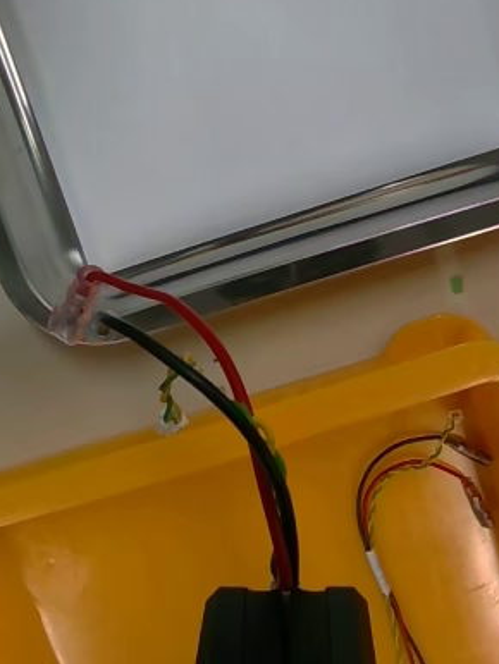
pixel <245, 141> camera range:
276 mm
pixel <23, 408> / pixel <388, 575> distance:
186 mm
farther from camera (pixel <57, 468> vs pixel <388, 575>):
pixel <388, 575>
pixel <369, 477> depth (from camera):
312 mm
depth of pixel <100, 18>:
267 mm
